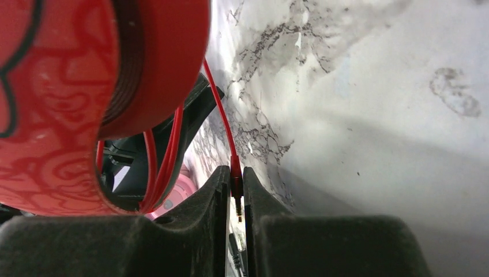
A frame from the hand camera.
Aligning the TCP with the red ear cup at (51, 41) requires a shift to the left.
